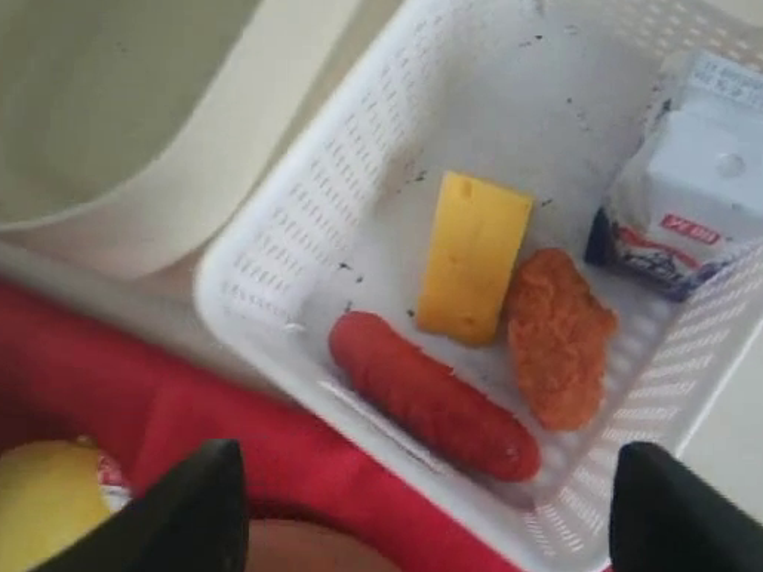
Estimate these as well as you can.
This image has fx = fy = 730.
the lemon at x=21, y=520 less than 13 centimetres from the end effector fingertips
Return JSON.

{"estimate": false}

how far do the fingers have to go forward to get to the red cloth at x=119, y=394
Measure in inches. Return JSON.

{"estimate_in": 6.4}

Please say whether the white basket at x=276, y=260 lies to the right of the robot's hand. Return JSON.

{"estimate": false}

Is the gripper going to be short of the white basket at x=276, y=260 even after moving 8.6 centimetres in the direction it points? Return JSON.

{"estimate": true}

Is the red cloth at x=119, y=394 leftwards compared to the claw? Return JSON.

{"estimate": true}

